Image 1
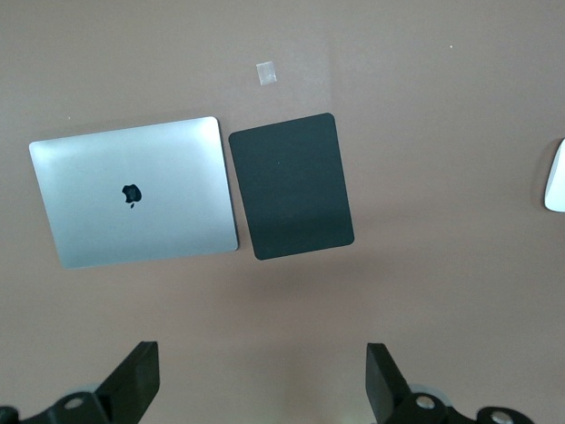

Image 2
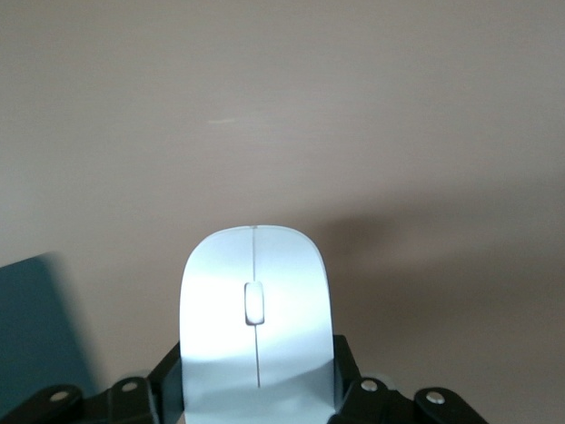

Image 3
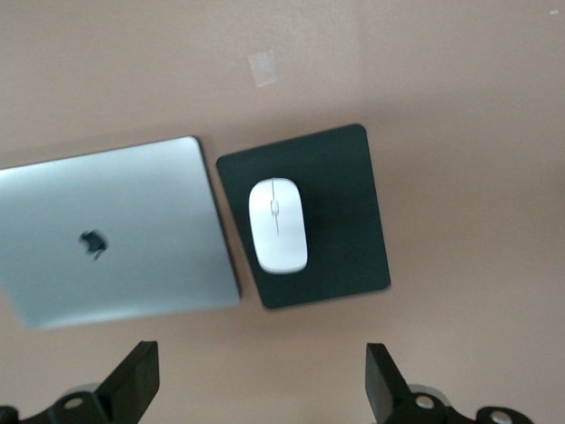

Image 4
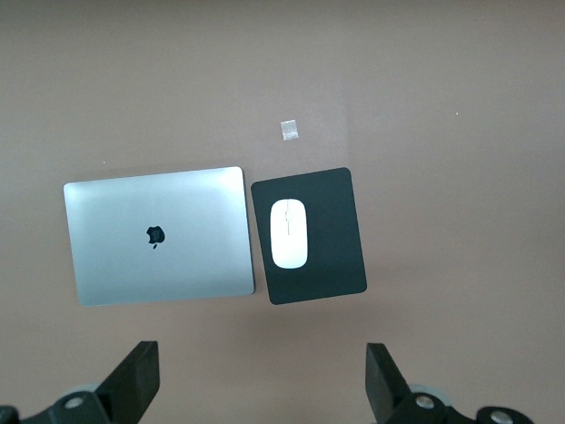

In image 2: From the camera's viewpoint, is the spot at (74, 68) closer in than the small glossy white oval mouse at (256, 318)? no
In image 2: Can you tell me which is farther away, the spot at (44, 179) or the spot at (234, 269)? the spot at (44, 179)
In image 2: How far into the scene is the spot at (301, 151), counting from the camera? 0.267 meters
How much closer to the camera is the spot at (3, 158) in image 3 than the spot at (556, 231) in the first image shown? 0.148 meters
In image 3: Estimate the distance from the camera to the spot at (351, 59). 0.334 meters
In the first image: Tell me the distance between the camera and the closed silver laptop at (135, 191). 0.553 meters
